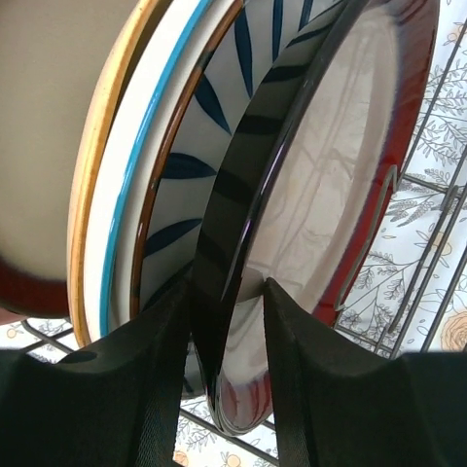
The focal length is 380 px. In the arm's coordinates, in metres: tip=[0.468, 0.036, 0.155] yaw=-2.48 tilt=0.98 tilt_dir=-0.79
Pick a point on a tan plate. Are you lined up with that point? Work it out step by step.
Tan plate: pixel (144, 19)
Where the gripper would land if it went straight down: (226, 286)
Error right in the image ≈ -0.007 m
Error up in the image ≈ 0.065 m
Image right, in the arm's axes = (cos(yaw), sin(yaw)) = (cos(-2.48), sin(-2.48)) = (-0.789, -0.614)
Image up, in the arm's axes = (-sin(yaw), cos(yaw)) = (0.614, -0.789)
Move = error right × image right + error up × image up = -0.007 × (-0.789, -0.614) + 0.065 × (0.614, -0.789) = (0.045, -0.047) m
Goal = tip + move = (0.468, 0.036) + (0.045, -0.047) = (0.513, -0.011) m
Length of the move = √(0.045² + (-0.047)²) = 0.065 m
Lined up (within 0.02 m)? 0.065 ≥ 0.02, so no
